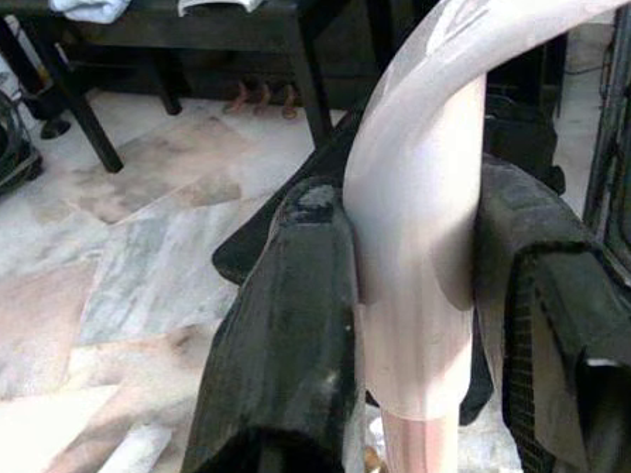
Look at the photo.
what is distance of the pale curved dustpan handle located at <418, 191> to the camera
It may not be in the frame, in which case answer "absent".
About 76 millimeters

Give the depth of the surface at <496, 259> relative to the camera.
About 78 millimeters

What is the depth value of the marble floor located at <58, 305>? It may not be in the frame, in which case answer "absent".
About 1102 millimeters

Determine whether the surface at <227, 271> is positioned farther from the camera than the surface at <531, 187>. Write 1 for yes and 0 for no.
1

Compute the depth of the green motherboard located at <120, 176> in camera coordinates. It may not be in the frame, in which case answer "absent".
absent

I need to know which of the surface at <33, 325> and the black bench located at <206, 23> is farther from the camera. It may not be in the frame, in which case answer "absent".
The surface at <33, 325>

